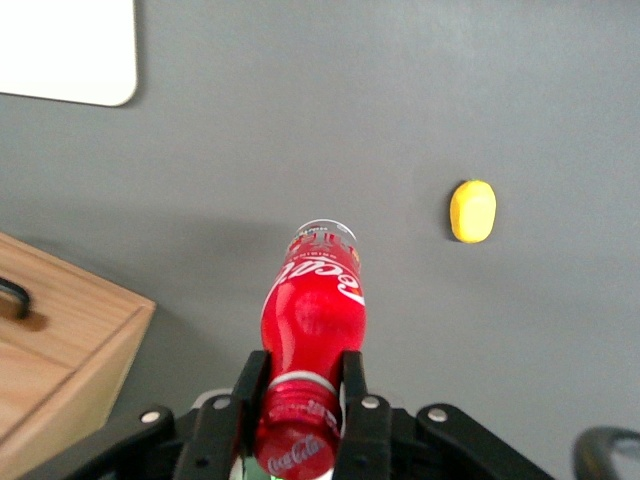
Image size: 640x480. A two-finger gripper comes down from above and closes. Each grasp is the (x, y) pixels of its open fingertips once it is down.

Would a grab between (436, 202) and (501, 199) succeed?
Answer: Yes

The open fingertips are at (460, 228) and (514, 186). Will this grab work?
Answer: No

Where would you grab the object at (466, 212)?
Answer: [[453, 240], [483, 177]]

